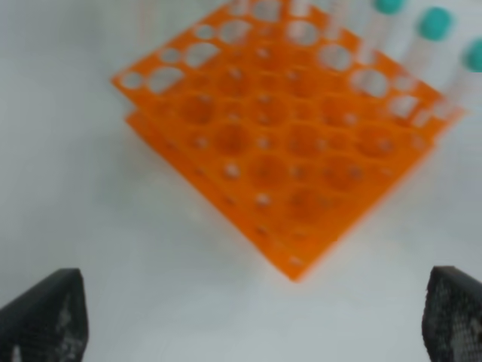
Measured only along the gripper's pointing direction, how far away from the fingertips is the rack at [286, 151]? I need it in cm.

21.6 cm

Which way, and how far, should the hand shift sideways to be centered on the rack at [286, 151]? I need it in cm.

right 3.6 cm

